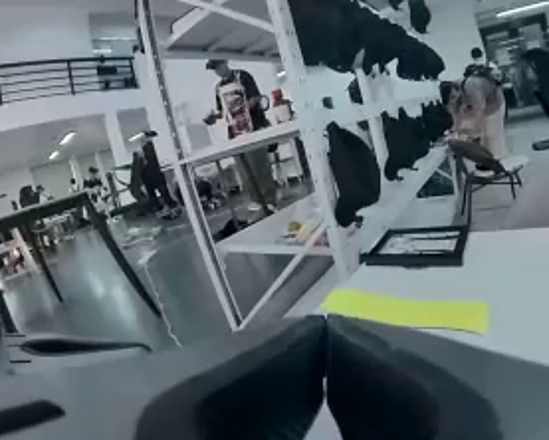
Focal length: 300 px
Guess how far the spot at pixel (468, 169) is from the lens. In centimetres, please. Roughly 188.7 centimetres.
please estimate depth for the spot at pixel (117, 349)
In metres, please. It's roughly 0.204 metres from the lens.
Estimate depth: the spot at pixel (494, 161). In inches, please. Its depth is about 61.0 inches.
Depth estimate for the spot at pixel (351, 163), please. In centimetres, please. It's about 66.6 centimetres away.
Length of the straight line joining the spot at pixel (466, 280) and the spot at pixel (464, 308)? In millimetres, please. I get 68 millimetres.
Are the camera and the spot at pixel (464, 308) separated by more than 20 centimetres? yes
